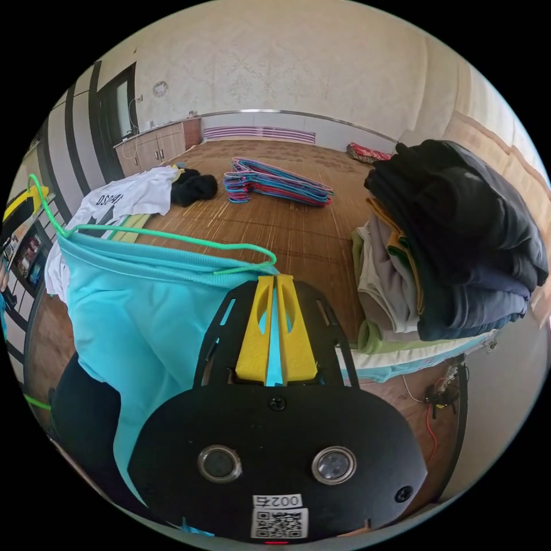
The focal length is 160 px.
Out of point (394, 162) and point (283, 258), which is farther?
point (283, 258)

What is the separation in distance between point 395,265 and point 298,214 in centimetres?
37.6

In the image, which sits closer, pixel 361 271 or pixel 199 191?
pixel 361 271

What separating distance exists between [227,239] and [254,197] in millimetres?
272

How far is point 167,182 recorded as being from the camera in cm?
48.9

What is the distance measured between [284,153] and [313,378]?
1562 mm

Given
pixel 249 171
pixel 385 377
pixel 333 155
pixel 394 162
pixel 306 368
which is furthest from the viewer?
pixel 333 155

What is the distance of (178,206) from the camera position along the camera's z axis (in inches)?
20.28

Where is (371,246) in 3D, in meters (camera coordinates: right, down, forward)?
(0.229, -0.074, 0.348)

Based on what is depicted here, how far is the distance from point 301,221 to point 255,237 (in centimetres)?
17.4

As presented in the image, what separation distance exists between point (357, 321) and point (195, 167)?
125.4 centimetres

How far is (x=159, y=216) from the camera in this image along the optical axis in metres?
0.476

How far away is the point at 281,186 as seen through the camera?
1.737ft

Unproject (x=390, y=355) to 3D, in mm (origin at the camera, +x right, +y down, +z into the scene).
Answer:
(254, 177, 283)

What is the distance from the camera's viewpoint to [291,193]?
549mm

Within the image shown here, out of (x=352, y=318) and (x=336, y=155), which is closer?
(x=352, y=318)

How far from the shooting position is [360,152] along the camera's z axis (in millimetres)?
1322

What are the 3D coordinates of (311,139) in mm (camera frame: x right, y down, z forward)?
(430, -1742, 1566)

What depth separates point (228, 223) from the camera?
0.462 metres

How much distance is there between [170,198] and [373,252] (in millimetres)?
718

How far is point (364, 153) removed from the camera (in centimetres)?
130.7

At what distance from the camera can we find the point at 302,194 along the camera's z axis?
20.69 inches

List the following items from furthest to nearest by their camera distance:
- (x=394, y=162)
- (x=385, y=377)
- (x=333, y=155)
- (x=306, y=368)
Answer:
(x=333, y=155)
(x=385, y=377)
(x=394, y=162)
(x=306, y=368)
